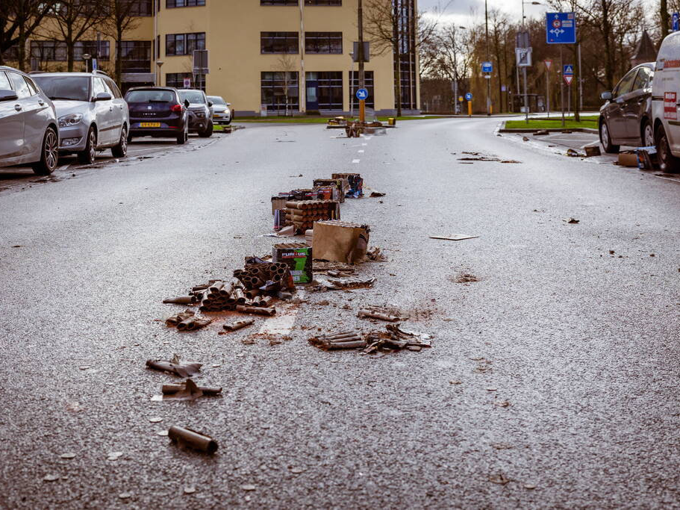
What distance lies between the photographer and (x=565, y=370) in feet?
14.3

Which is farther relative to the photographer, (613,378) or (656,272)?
(656,272)

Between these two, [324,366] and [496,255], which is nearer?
[324,366]

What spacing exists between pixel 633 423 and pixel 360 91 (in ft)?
147

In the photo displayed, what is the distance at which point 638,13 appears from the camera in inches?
2103

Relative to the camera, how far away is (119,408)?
12.5 ft

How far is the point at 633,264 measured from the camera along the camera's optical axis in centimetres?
717

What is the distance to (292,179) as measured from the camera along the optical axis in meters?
14.5

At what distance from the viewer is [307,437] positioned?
3.49 m

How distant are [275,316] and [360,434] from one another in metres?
2.00

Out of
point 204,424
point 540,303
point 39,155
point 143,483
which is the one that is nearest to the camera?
point 143,483

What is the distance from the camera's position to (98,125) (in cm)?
1943

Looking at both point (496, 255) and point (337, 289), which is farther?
point (496, 255)

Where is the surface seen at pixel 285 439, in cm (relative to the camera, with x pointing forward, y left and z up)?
(347, 19, -66)

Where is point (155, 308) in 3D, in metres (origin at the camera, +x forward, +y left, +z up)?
(5.66, 1.08, -0.31)

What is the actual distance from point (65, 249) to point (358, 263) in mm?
2535

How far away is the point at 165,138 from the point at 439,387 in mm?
30126

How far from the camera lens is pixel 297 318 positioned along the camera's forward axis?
539cm

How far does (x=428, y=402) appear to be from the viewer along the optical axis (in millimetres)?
3908

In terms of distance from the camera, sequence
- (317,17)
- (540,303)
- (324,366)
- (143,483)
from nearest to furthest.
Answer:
1. (143,483)
2. (324,366)
3. (540,303)
4. (317,17)

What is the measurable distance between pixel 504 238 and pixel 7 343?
4.83 meters

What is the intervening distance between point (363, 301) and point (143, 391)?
2.08m

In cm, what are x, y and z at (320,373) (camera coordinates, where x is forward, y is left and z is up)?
(430, 9, -52)
